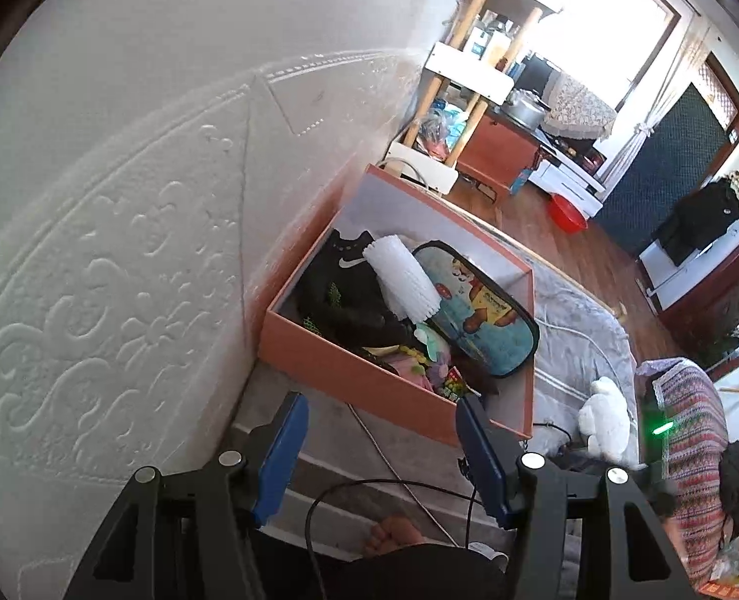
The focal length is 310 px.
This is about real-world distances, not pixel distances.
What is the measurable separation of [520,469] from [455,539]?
1.148 ft

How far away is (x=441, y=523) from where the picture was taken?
0.30 m

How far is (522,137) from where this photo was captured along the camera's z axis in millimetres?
1115

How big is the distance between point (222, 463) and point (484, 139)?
4.711ft

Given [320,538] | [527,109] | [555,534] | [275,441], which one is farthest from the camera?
[527,109]

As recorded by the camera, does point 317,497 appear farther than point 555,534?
Yes

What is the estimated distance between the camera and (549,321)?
0.55m

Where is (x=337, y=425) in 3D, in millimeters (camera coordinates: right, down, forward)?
(-38, 146, 337)

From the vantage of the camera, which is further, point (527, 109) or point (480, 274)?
point (527, 109)

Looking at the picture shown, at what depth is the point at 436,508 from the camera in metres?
0.31

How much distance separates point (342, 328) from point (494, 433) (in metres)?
0.25

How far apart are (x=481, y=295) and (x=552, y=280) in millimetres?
365

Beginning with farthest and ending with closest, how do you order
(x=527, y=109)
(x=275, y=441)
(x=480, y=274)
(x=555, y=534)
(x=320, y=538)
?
(x=527, y=109) → (x=480, y=274) → (x=320, y=538) → (x=275, y=441) → (x=555, y=534)

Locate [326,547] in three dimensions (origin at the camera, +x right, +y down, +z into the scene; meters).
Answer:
(-0.049, 0.265, 0.250)

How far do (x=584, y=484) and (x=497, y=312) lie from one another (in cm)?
34.1

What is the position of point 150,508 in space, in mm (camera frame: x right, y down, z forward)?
(-55, 50, 48)

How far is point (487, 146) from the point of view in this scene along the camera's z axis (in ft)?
3.89

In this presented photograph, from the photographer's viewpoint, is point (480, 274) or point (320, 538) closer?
point (320, 538)

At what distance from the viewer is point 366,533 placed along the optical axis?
271mm

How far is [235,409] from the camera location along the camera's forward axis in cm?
30.6

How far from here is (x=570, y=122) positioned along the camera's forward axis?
1.37 m

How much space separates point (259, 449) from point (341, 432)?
0.923ft

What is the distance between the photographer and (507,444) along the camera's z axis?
7.7cm
